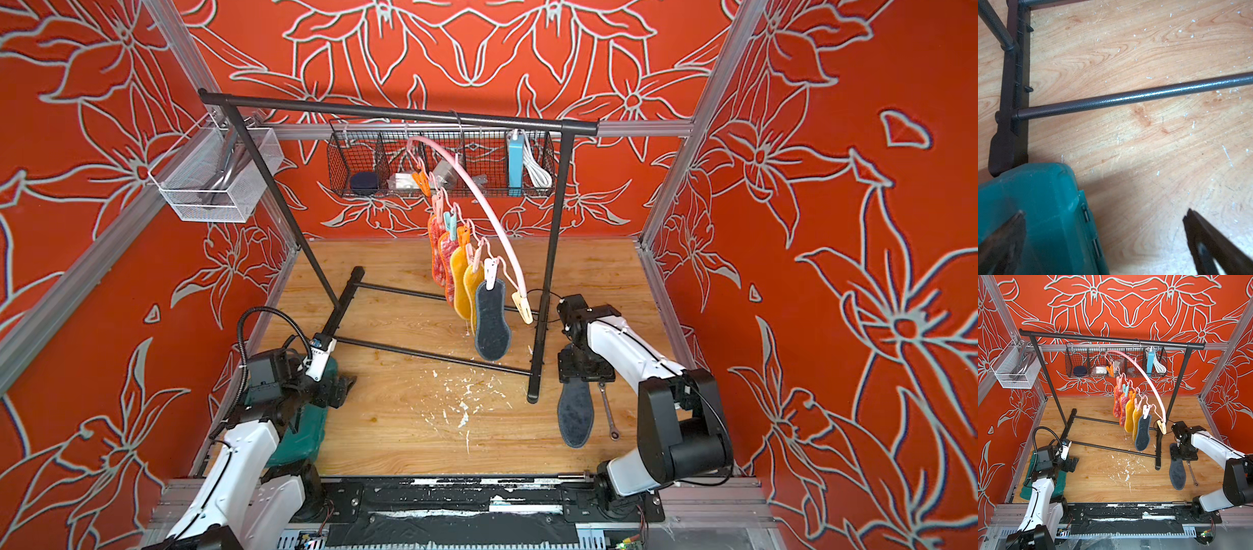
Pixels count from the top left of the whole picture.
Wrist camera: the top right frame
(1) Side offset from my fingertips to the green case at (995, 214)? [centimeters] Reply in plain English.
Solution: From here, 7.3 centimetres left.
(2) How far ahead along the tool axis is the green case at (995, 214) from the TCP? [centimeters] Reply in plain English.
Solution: Still 1.1 centimetres.
